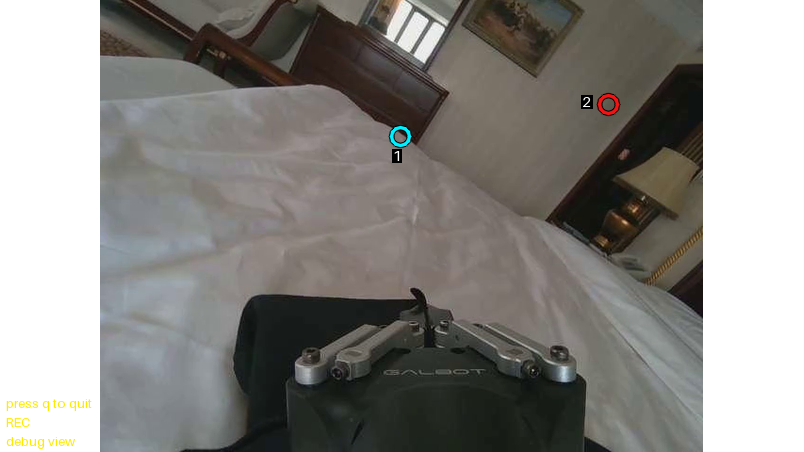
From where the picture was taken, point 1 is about one hundred forty-eight centimetres away.
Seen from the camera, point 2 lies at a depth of three hundred thirty centimetres.
